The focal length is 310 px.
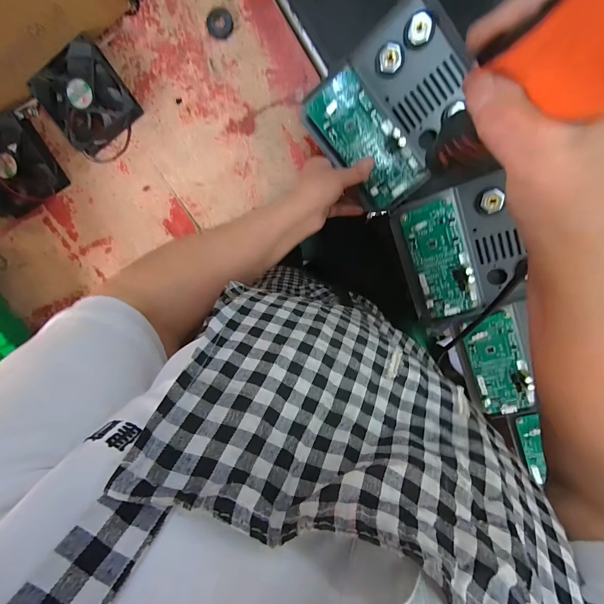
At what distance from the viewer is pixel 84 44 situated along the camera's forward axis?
35.1 centimetres

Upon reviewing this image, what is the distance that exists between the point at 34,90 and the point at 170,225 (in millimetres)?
208

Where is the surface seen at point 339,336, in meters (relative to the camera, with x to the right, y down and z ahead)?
(0.024, 0.023, 0.199)

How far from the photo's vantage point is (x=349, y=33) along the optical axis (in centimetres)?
34.3

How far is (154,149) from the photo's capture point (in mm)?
396

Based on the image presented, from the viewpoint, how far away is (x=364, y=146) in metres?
0.350

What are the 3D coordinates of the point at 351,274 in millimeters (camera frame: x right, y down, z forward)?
(161, -90, 991)

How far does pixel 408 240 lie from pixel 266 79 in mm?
264

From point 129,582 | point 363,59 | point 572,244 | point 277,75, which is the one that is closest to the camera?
point 129,582

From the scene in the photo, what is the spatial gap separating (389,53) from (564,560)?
43.2 cm

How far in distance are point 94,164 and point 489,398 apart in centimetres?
60.8

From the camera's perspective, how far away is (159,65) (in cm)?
37.5

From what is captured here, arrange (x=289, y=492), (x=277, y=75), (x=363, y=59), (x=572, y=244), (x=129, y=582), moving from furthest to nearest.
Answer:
(x=277, y=75) > (x=363, y=59) > (x=572, y=244) > (x=289, y=492) > (x=129, y=582)

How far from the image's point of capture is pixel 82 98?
0.362 metres

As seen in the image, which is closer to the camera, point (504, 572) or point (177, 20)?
point (504, 572)

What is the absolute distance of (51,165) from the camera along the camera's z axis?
0.386 meters

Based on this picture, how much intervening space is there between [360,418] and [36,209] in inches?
19.42

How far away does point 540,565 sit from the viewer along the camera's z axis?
0.142 meters

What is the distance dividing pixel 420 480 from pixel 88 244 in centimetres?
47.5

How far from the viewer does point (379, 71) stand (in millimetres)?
339

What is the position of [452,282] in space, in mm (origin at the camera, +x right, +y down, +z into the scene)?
(189, -24, 386)

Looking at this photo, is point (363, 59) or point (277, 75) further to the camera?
point (277, 75)
